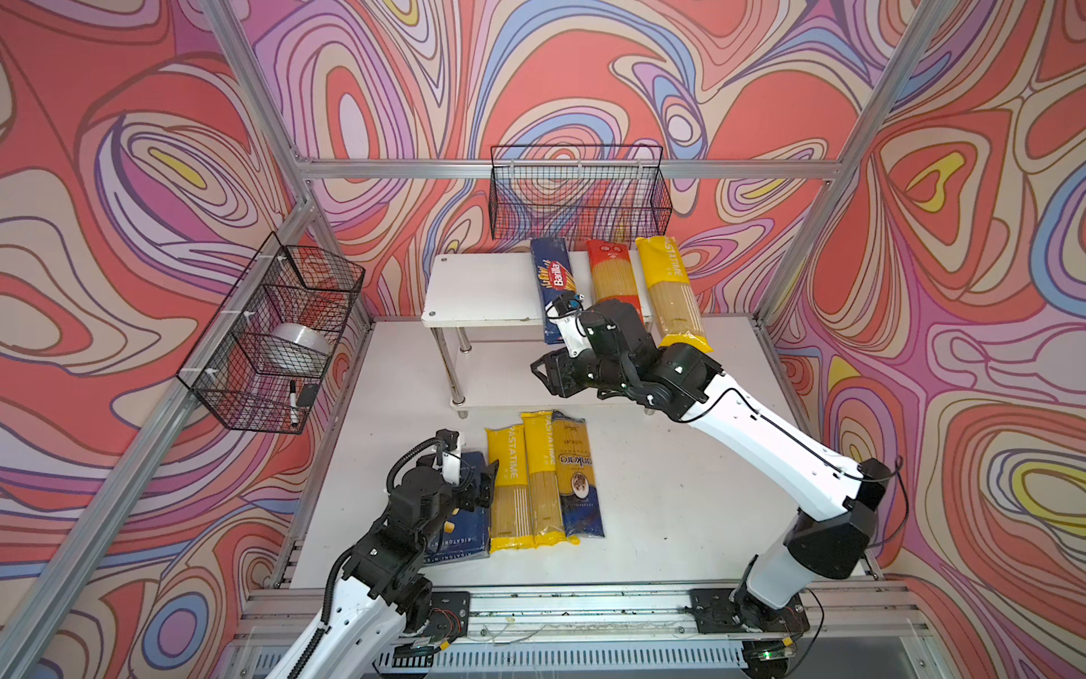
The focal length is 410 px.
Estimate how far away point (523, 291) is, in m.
0.782
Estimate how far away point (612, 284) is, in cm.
76.7
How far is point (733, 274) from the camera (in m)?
1.187
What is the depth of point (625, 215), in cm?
104.7
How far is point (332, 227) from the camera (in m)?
1.030
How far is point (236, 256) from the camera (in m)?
0.750
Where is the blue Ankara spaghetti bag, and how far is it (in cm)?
(581, 515), 83.9 cm
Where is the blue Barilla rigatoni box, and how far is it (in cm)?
(465, 533), 77.7 cm
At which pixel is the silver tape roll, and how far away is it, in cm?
(311, 338), 75.0 cm
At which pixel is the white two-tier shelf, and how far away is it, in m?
(465, 292), 0.788 m
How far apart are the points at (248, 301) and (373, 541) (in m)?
0.478
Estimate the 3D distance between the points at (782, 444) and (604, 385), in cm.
21.8
